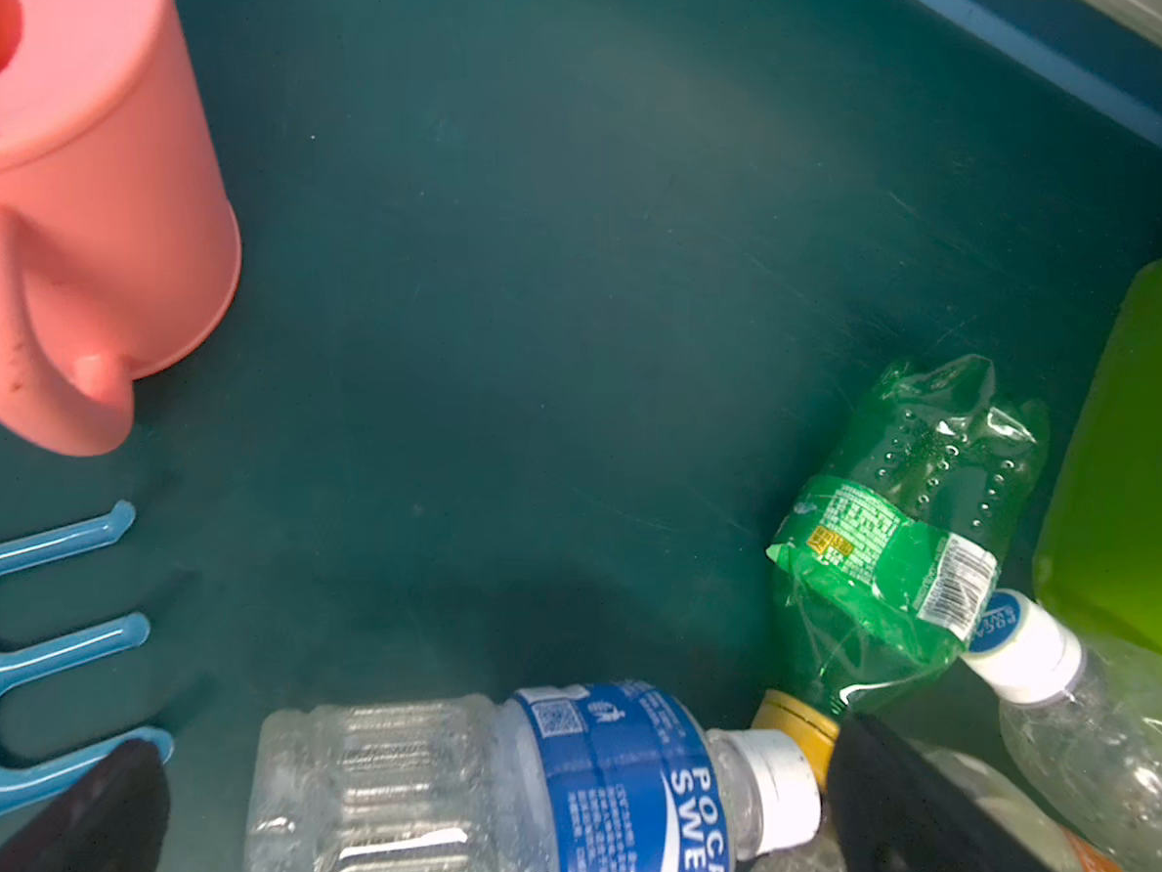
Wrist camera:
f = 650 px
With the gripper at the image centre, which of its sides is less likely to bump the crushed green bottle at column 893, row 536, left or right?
left
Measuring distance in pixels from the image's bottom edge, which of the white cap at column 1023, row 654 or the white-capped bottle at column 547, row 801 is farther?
the white cap
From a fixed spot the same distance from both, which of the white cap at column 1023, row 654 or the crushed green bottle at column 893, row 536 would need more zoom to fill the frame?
the white cap
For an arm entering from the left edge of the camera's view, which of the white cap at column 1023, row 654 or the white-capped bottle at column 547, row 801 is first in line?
the white-capped bottle
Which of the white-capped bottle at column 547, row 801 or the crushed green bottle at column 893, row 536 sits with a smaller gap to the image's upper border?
the crushed green bottle
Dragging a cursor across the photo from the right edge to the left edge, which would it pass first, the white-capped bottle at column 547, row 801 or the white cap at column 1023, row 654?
the white cap
